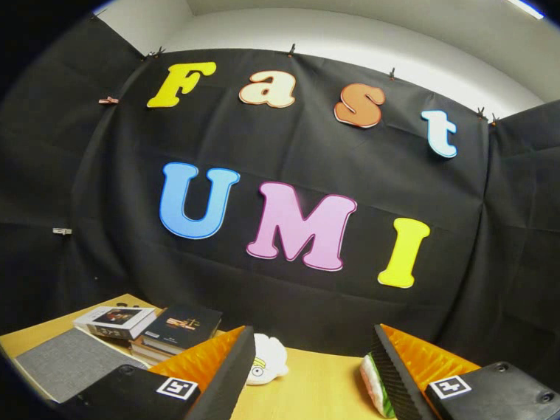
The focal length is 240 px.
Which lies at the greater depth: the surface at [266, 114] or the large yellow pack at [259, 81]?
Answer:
Not found.
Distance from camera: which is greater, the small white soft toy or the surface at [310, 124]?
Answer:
The surface at [310, 124].
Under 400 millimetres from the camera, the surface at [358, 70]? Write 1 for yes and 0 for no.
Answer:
0
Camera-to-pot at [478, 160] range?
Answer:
No pot in view.
